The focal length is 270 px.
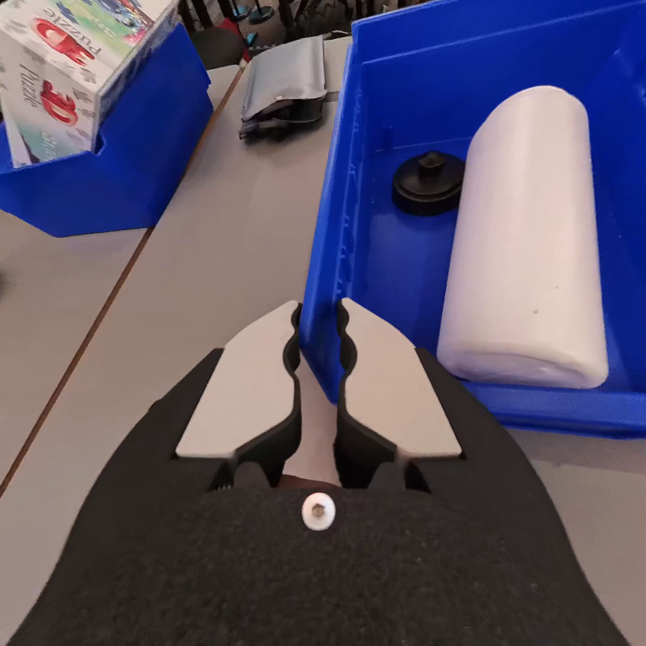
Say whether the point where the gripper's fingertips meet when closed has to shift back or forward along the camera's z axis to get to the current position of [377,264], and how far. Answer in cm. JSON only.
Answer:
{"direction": "forward", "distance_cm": 9.4}

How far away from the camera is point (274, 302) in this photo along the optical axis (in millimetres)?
245

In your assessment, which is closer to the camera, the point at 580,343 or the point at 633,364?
the point at 580,343

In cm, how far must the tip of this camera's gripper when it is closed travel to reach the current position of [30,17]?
33.1

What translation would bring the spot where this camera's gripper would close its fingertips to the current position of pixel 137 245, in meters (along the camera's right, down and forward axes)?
(-0.232, -0.088, 0.199)

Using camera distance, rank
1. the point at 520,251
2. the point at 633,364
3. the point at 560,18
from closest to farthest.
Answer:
the point at 520,251, the point at 633,364, the point at 560,18

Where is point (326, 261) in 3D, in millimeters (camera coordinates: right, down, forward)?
(2, -32, 139)

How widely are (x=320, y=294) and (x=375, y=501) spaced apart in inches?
3.68

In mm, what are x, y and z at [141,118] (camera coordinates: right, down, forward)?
(-209, -236, 312)

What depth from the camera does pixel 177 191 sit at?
353 millimetres

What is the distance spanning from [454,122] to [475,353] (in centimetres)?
25.0

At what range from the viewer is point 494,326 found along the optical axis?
135mm

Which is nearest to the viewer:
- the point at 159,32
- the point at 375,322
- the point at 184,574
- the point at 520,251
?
the point at 184,574

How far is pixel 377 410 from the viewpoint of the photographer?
72mm

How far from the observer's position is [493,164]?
0.176 meters

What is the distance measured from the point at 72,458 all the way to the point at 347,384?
0.895 feet

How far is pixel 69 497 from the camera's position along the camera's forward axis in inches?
8.27

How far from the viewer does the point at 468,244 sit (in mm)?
168

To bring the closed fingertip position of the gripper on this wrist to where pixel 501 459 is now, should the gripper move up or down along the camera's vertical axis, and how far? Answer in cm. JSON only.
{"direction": "down", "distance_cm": 4.1}

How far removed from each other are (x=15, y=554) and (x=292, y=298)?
282mm

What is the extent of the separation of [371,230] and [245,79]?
16.19 inches

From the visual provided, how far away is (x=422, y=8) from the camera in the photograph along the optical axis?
206 mm

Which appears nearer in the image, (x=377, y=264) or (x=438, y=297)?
(x=438, y=297)

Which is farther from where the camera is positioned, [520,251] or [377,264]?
[377,264]

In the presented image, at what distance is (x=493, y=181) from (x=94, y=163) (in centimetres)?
35.4

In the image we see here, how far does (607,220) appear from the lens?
201mm

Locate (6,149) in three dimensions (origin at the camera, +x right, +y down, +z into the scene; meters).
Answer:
(-0.405, -0.221, 0.347)
